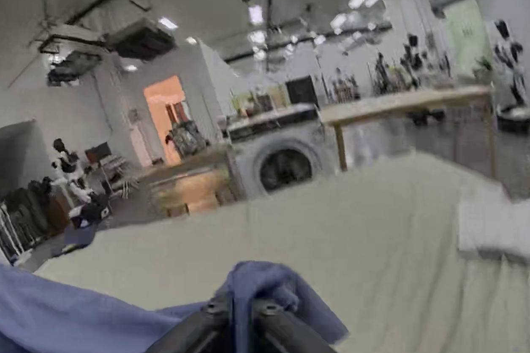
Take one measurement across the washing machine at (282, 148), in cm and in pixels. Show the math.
Actual size ≈ 60.7 cm
Edges: (236, 163), (325, 135)
Size in pixels = √((325 − 236)² + (163 − 135)²) = 93 px
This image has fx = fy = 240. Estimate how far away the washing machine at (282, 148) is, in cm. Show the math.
Depth = focal length × actual size / size in pixels = 240 × 60.7 / 93 = 156.6 cm
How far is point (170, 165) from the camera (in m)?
1.691
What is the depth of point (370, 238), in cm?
55.8
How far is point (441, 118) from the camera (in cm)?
305.3
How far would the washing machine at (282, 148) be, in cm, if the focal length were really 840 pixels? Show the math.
Depth = focal length × actual size / size in pixels = 840 × 60.7 / 93 = 548.3 cm
